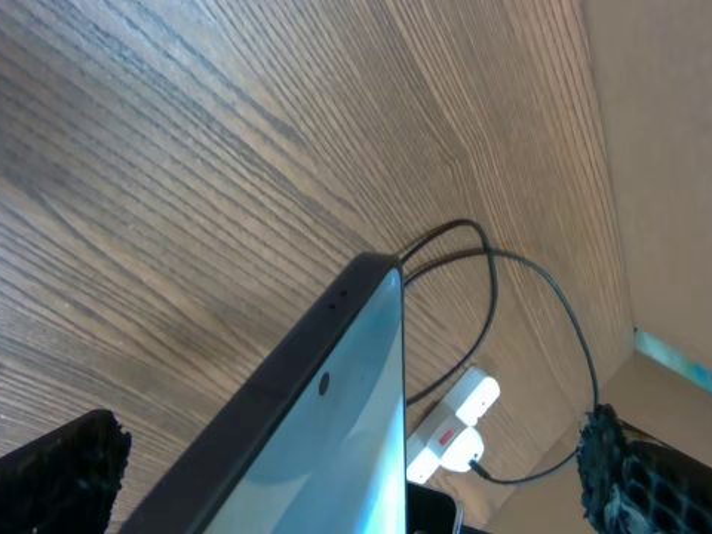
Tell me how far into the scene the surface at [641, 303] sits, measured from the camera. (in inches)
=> The depth of the surface at [641, 303] is 28.1 in.
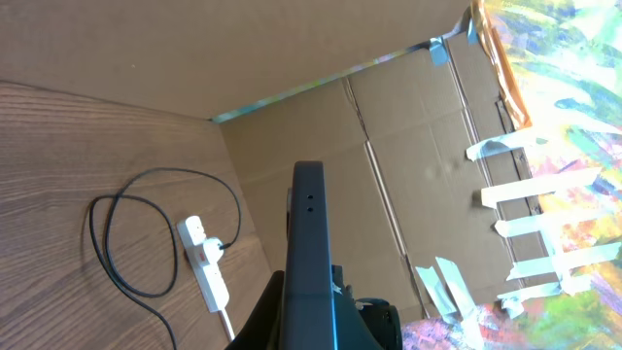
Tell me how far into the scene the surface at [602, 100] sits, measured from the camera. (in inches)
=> The depth of the surface at [602, 100] is 34.8 in.
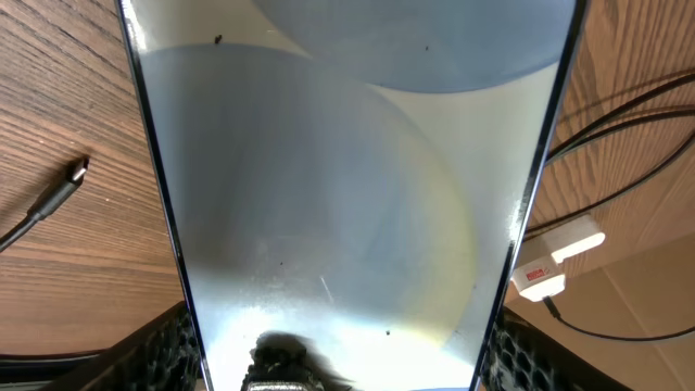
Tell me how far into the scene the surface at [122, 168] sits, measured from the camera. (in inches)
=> The depth of the surface at [122, 168] is 6.1 in.
